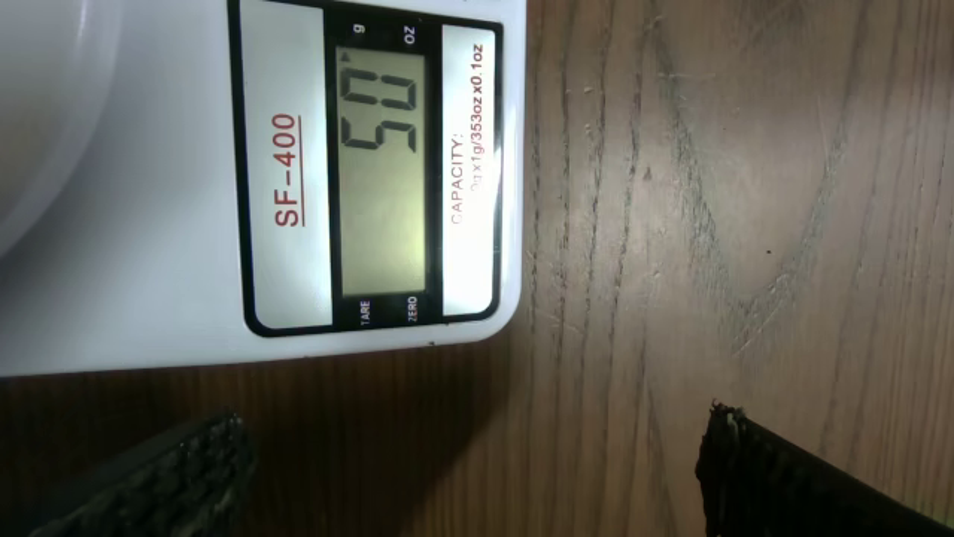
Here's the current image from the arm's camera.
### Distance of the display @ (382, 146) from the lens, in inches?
4.1 in.

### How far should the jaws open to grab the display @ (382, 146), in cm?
1.8 cm.

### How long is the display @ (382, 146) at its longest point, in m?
0.051 m.

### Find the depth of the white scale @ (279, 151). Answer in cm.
9.7 cm.

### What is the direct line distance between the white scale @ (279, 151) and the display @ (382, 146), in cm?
2.1 cm.

